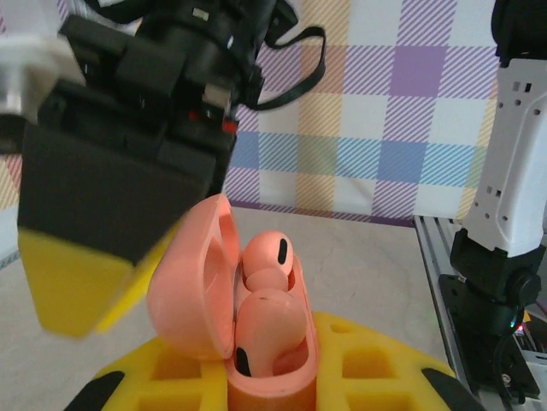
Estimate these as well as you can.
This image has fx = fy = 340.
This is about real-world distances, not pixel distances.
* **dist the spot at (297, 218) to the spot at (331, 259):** 15cm
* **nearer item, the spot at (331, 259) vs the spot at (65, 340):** The spot at (65, 340)
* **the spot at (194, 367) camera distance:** 7cm
